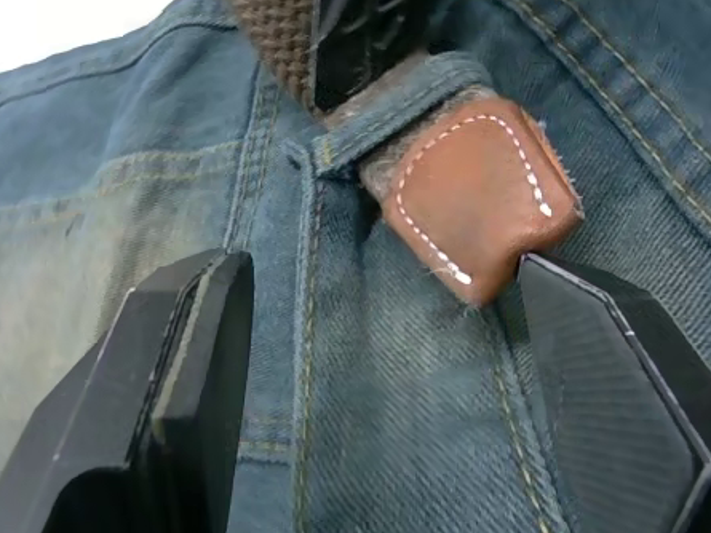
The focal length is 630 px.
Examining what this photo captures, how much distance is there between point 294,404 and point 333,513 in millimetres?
21

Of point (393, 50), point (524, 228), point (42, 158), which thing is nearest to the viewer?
point (524, 228)

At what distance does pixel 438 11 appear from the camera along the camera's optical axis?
0.499ft

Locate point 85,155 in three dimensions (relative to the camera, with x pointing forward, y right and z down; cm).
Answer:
(20.5, -9.0, -3.7)

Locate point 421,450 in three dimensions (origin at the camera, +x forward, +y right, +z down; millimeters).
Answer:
(109, 11, 32)

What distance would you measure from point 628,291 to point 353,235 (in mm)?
69

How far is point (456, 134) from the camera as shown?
120 millimetres

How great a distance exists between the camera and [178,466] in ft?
0.203

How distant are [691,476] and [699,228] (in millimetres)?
64

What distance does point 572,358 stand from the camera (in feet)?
0.269

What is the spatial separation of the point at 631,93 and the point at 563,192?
34 millimetres

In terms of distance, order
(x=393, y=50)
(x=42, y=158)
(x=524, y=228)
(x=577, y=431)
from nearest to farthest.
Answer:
(x=577, y=431) → (x=524, y=228) → (x=393, y=50) → (x=42, y=158)

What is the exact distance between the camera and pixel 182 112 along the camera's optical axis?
18.6cm

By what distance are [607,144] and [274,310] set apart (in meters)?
0.078

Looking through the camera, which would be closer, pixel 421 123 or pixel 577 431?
pixel 577 431

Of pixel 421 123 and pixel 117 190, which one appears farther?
pixel 117 190

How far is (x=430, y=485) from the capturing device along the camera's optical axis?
0.105m

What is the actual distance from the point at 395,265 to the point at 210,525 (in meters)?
0.075

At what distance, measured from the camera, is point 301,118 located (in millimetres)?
167

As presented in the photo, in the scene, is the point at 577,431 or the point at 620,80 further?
the point at 620,80

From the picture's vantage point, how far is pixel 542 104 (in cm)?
13.6

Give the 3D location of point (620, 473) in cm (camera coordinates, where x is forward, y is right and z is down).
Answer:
(6.9, 2.9, 2.2)

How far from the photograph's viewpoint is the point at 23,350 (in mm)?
184
